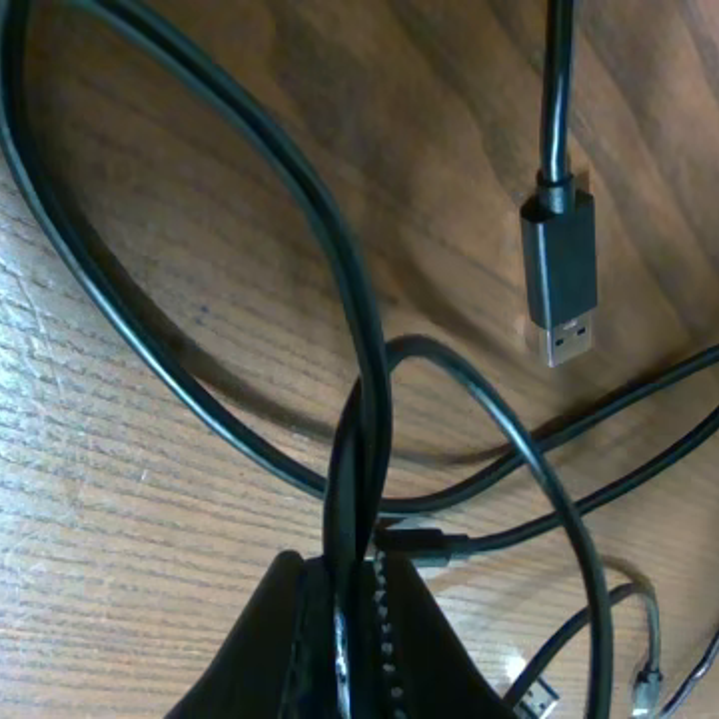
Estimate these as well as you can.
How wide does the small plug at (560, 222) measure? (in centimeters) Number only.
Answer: 1.5
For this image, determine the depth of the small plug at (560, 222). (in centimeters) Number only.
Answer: 13.1
